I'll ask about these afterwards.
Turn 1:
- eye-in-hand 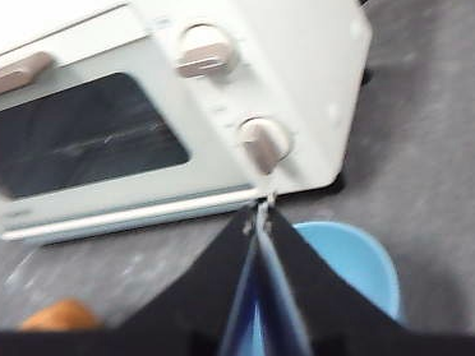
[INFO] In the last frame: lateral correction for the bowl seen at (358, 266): right
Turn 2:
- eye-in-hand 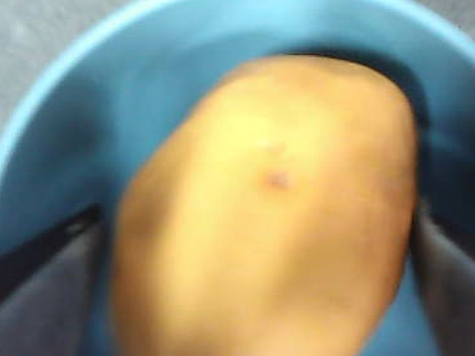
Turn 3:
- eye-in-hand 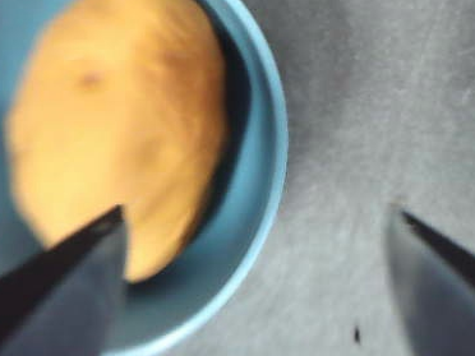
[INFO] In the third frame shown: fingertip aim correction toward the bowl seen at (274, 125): right 0.005 metres, then up 0.009 metres
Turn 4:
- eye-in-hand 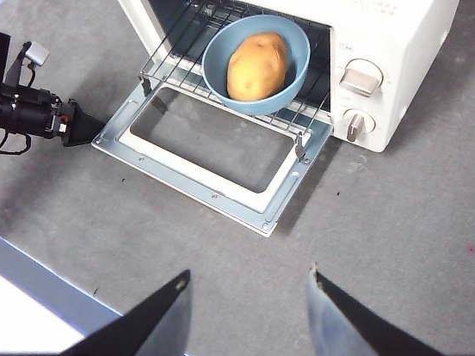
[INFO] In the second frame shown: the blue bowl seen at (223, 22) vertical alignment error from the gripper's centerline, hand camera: up 0.042 metres
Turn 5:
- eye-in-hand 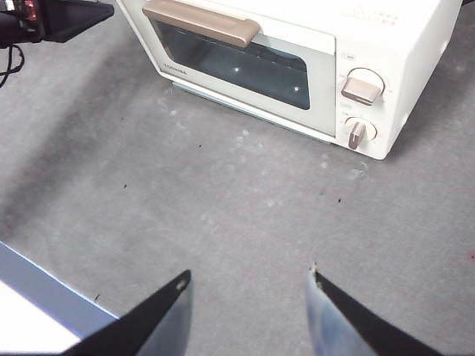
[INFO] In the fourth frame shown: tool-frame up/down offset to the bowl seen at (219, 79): up 0.045 metres
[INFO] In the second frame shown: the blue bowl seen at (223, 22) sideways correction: left 0.008 metres
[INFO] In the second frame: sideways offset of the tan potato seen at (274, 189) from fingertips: right 0.003 metres
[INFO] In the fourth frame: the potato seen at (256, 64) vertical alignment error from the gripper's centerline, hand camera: up 0.062 metres
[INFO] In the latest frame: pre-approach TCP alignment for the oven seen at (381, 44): right 0.109 metres, then up 0.080 metres
